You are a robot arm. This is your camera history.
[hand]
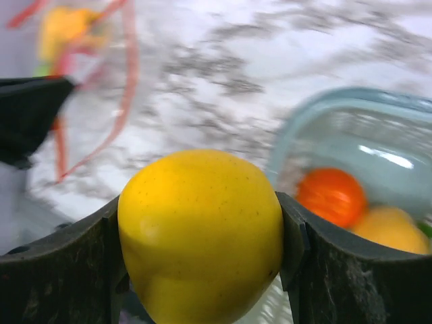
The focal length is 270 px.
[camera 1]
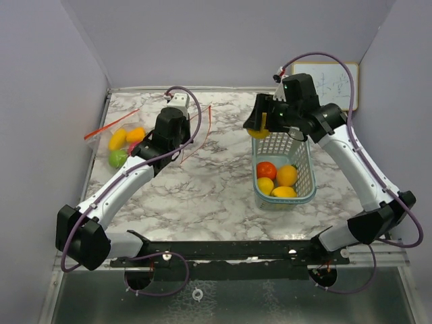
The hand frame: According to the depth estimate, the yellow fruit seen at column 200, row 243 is 0.089 m from the camera.
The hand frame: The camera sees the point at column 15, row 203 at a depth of 0.719 m.
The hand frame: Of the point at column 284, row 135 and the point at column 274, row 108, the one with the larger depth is the point at column 274, row 108.
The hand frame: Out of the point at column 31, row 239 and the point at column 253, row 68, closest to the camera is the point at column 253, row 68.
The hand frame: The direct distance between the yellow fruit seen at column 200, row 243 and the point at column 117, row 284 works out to 0.048 m.
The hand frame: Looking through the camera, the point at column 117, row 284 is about 0.110 m away.
